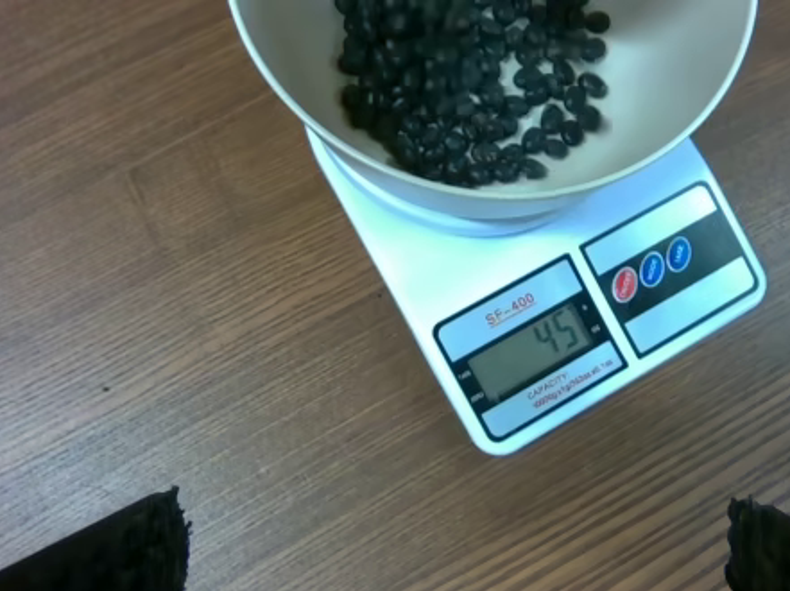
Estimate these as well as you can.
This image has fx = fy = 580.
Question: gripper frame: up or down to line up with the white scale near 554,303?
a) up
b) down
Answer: b

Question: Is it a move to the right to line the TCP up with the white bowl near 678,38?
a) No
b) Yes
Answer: b

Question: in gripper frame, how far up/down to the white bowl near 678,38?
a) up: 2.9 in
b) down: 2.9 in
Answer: a

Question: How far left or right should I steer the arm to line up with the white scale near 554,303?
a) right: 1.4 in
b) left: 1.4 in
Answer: a

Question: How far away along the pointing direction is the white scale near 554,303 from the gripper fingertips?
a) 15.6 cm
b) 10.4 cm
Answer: a

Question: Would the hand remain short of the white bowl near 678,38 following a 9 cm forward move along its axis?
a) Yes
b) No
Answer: a

